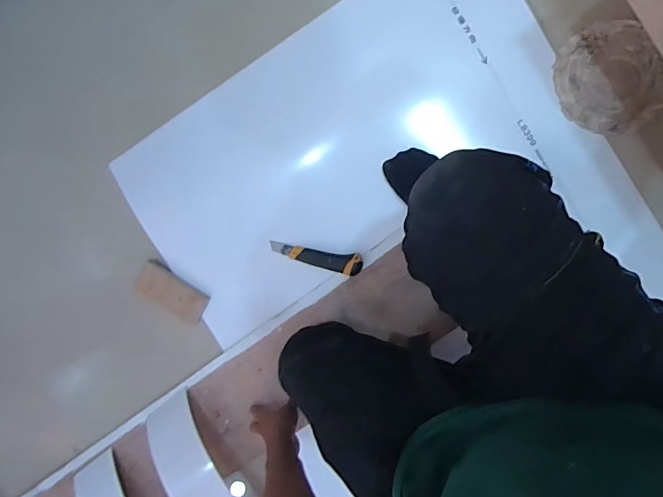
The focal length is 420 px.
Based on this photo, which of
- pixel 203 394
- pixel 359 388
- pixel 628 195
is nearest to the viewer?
pixel 359 388

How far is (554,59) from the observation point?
0.70 metres

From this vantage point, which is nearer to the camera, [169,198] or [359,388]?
[359,388]

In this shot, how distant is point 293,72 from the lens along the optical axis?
791 mm

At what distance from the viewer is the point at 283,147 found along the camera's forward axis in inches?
32.54

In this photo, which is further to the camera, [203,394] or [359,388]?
[203,394]

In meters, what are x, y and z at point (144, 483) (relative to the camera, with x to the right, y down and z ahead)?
(-0.374, 0.472, 0.867)

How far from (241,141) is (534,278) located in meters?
0.64

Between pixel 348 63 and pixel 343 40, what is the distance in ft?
0.13

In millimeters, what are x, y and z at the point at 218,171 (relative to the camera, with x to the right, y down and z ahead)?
(-212, -145, 800)

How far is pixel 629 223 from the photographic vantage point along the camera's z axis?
699 millimetres

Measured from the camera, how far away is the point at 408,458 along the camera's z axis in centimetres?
49.5

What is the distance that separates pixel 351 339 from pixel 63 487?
0.69 metres

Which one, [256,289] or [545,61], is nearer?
[545,61]

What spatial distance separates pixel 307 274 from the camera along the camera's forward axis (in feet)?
2.89

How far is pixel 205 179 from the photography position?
795 millimetres

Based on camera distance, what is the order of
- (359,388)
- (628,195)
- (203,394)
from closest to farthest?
(359,388), (628,195), (203,394)

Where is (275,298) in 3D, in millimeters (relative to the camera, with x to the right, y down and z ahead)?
(-116, 103, 877)

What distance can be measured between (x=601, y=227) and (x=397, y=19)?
513mm

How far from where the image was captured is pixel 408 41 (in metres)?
0.74

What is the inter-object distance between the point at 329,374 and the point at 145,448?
478 mm

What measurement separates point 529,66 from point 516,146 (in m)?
0.13

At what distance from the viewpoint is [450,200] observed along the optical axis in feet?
1.00
